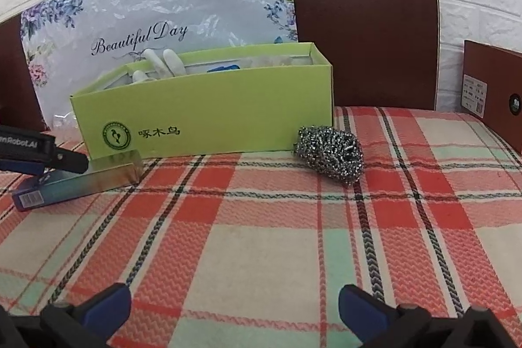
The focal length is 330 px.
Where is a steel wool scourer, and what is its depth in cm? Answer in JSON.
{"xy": [331, 154], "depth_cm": 25.9}
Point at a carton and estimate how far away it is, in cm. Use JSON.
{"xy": [80, 186], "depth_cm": 29.5}
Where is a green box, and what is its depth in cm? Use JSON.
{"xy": [206, 114], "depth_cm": 31.2}
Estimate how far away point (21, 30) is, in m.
0.44
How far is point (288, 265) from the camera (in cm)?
20.0
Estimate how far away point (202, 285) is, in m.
0.19
